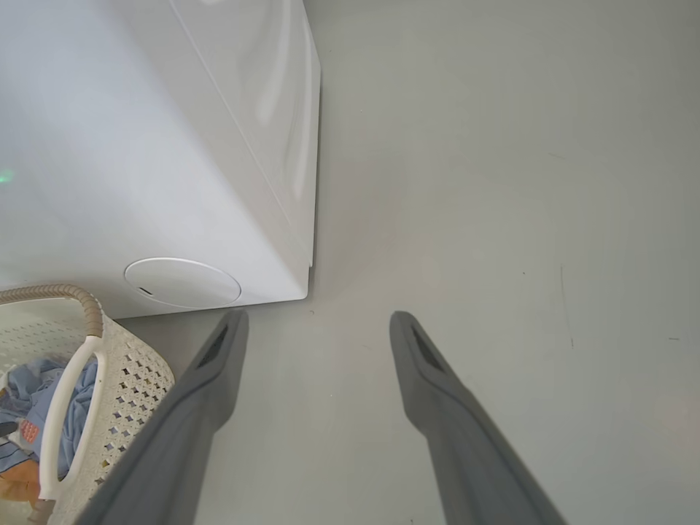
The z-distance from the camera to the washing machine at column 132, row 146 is 189 mm.
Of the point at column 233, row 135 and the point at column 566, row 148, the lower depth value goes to the point at column 233, row 135.
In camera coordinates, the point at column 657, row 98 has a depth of 429 mm.
